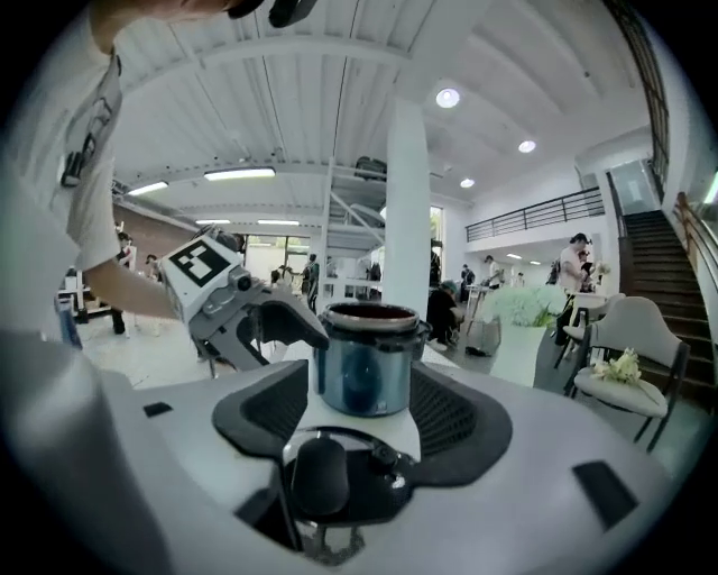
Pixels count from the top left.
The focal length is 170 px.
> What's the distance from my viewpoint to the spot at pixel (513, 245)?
4.31 m or so.
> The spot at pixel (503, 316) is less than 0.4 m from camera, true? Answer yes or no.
yes
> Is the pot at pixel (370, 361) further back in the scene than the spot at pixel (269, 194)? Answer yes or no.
no
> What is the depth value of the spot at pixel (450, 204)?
It's roughly 5.99 m from the lens.
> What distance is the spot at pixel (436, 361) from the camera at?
Looks like 0.56 m.
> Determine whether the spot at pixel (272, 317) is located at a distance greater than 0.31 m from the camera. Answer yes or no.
no
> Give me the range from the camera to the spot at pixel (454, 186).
Approximately 5.48 m.
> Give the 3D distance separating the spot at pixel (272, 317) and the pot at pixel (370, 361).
I get 0.17 m.
